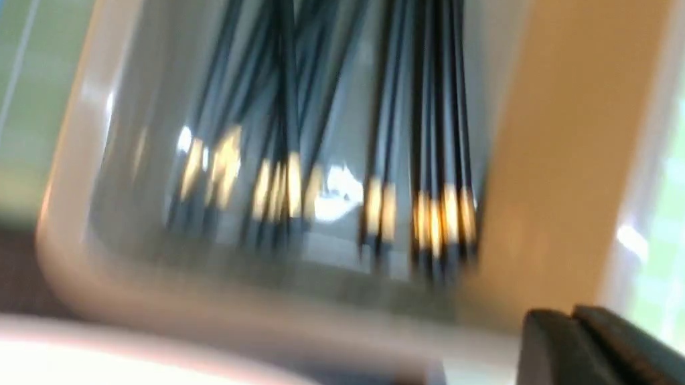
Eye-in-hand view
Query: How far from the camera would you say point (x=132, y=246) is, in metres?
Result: 0.223 m
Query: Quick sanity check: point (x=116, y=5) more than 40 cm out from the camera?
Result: no
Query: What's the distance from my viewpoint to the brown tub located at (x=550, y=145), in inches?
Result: 11.6 in
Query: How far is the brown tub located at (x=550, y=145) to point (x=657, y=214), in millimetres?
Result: 108 mm
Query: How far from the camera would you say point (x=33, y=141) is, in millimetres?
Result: 278 mm
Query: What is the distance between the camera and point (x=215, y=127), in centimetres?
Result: 28.7 cm
